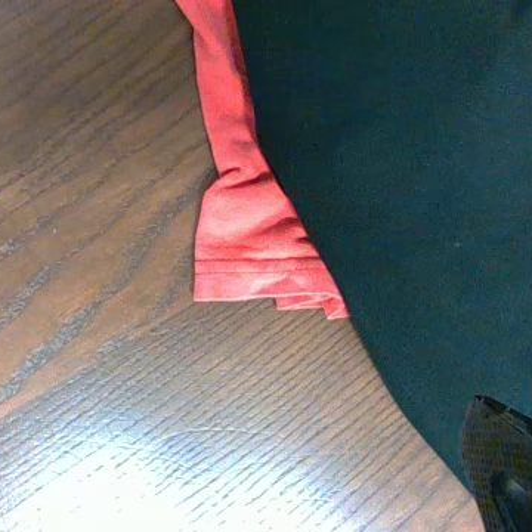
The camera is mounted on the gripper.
Aligning the TCP with the black garment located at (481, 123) requires a shift to the right.
For the fingertips to be even with the black garment, the arm must advance 17.6 centimeters.
In the gripper's camera frame, the direction toward the black garment is up.
